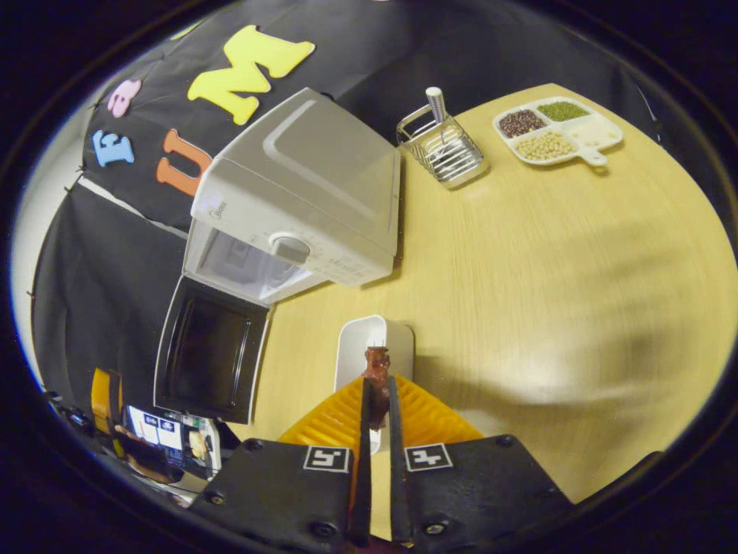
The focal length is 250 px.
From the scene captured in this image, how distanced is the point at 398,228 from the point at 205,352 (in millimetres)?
519

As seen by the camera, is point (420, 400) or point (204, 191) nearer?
point (420, 400)

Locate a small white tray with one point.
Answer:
[373, 338]

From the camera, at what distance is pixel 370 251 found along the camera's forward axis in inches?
10.70

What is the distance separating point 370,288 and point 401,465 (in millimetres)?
283

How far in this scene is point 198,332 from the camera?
45.7 cm

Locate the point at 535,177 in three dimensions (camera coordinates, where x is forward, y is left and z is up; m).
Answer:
(0.199, -0.178, 0.123)

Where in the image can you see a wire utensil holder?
[443, 146]

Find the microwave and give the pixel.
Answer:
(305, 192)

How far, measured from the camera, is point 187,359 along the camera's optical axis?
422mm

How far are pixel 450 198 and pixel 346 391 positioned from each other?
27.6 cm

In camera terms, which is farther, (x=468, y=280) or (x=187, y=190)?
(x=187, y=190)

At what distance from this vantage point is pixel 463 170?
0.850 ft

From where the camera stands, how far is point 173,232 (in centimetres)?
89.1

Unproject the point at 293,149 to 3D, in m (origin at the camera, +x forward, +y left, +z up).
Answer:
(0.230, 0.084, 0.161)

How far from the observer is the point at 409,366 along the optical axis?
0.223 m

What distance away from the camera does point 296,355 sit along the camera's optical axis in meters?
0.418

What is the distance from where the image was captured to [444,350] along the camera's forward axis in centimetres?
21.4

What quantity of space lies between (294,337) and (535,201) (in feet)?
1.495
